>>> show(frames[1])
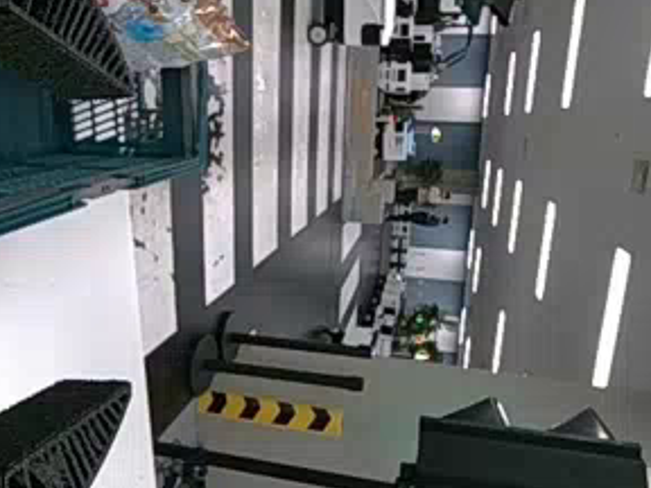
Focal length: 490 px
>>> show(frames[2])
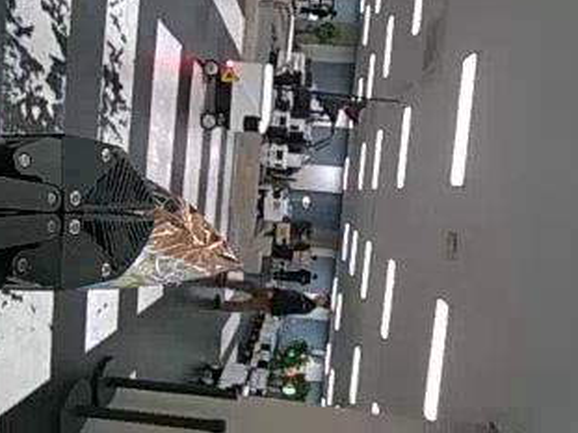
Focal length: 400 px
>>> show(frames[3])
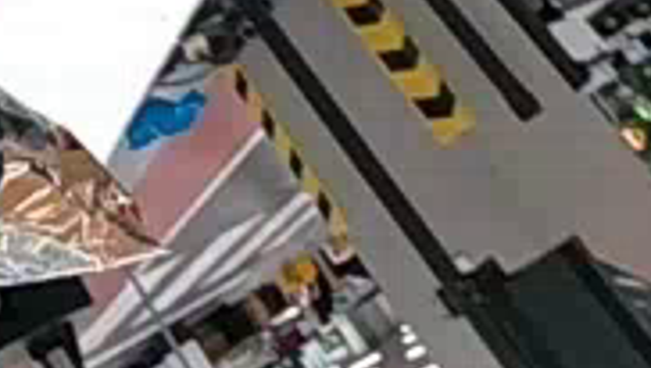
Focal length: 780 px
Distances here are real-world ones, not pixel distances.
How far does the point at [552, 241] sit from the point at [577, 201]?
about 0.24 metres
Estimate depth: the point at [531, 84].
about 2.86 metres
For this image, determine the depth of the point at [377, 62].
about 2.57 metres
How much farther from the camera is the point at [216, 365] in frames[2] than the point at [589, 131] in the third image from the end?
1.66 metres
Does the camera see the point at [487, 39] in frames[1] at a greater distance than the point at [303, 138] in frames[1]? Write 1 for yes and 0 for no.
1
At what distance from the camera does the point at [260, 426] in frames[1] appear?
about 2.63 metres
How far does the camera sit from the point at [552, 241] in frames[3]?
about 2.44 metres
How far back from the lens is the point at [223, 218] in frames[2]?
about 6.02 metres
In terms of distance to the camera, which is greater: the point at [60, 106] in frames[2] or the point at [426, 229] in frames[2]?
the point at [426, 229] in frames[2]
